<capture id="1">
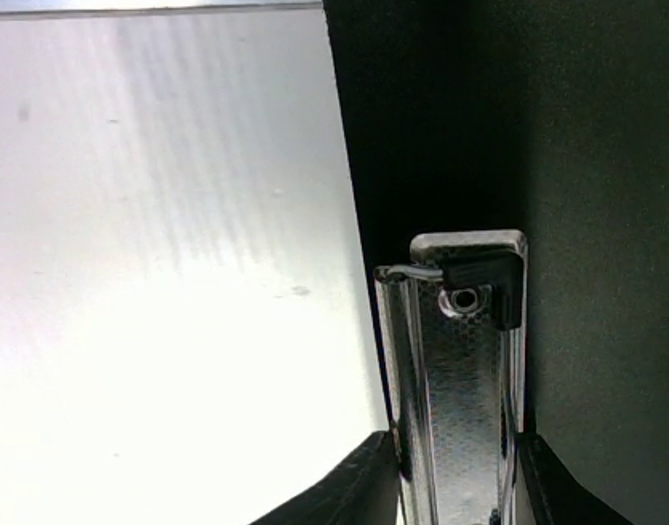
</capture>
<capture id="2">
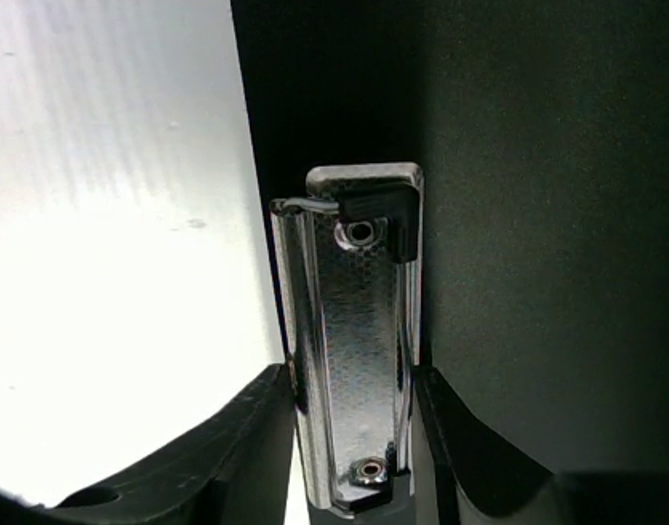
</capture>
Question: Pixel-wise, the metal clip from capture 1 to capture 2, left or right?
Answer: left

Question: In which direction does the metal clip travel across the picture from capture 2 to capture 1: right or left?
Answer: right

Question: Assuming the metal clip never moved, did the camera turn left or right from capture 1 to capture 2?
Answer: right

